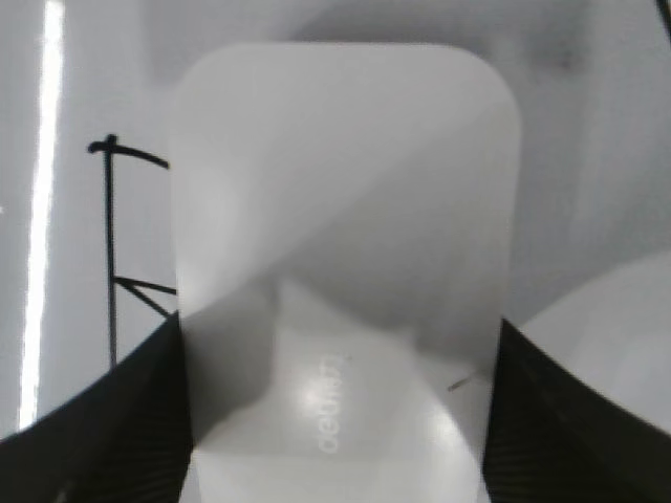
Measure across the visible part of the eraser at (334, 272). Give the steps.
Real size ~ 6.0 cm
Endpoints: (176, 272), (505, 272)
Size in the image = 505 - 176 = 329 px
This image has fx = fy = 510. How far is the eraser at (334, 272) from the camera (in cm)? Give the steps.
Distance = focal length * real size / size in the image = 510 * 6.0 / 329 = 9.3 cm
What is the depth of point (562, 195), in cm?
11.6
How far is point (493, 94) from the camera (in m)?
0.084
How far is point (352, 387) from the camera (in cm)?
9.8
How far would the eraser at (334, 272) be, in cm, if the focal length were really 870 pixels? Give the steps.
Distance = focal length * real size / size in the image = 870 * 6.0 / 329 = 15.9 cm
